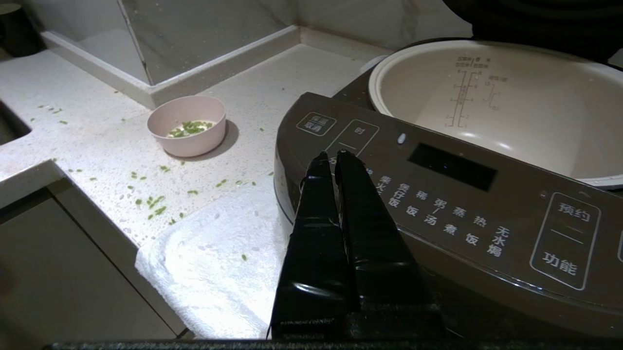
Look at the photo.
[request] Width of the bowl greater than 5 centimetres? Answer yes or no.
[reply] yes
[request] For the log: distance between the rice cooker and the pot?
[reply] 30.1 centimetres
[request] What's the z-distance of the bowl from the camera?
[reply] 53.2 centimetres
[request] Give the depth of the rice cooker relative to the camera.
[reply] 15.2 centimetres
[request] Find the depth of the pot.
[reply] 37.4 centimetres
